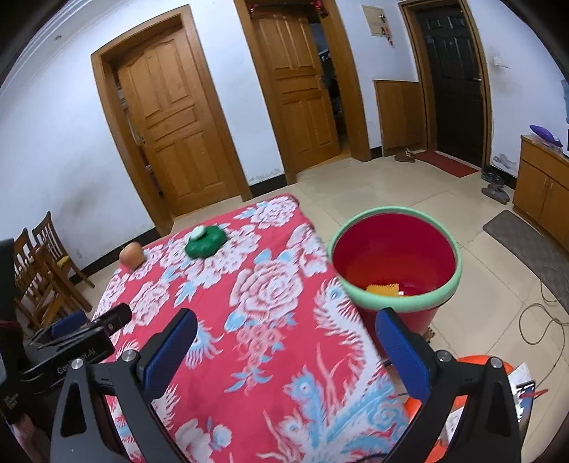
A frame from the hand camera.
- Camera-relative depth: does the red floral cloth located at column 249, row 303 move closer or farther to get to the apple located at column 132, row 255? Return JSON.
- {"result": "farther"}
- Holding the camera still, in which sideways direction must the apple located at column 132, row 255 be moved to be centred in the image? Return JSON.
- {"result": "right"}
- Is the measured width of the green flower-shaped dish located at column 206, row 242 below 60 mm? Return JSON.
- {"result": false}
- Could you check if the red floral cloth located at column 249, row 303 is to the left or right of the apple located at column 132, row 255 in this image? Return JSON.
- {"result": "right"}
